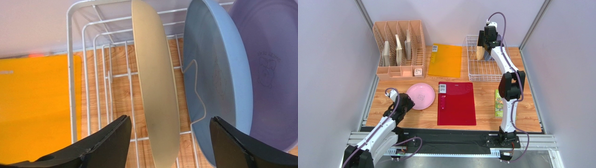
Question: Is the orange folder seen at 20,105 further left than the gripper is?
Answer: yep

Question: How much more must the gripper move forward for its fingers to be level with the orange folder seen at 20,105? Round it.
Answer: approx. 12 cm

